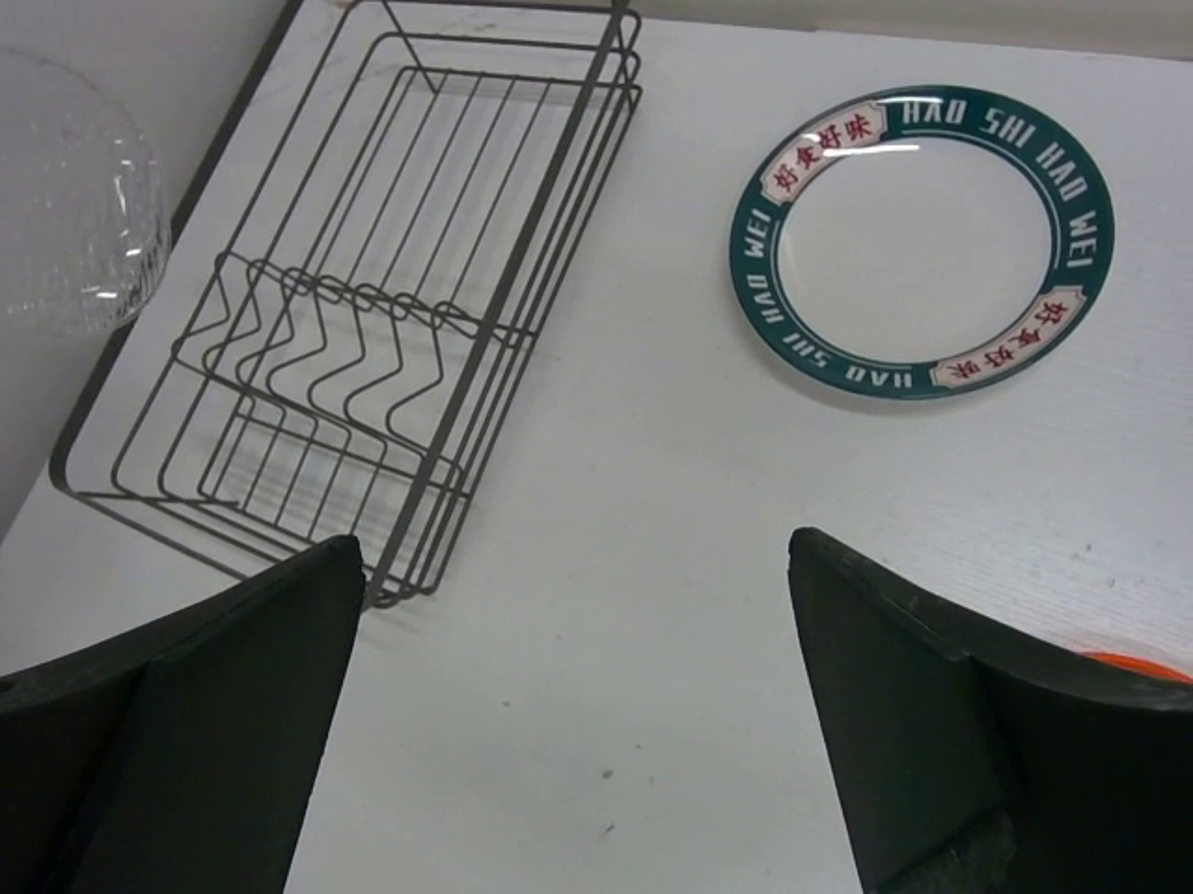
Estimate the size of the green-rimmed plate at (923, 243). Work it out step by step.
Real size ≈ 19.6 cm
Opposite edges: (731, 243), (1111, 243)
Size in the image = 1111 - 731 = 380 px
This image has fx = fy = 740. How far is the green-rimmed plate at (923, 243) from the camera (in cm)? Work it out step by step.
Depth = focal length × real size / size in the image = 740 × 19.6 / 380 = 38.2 cm
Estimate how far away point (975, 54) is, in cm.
45.1
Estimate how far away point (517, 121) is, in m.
0.547
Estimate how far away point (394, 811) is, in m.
0.425
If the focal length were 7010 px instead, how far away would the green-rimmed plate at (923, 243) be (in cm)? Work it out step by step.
Depth = focal length × real size / size in the image = 7010 × 19.6 / 380 = 361.6 cm
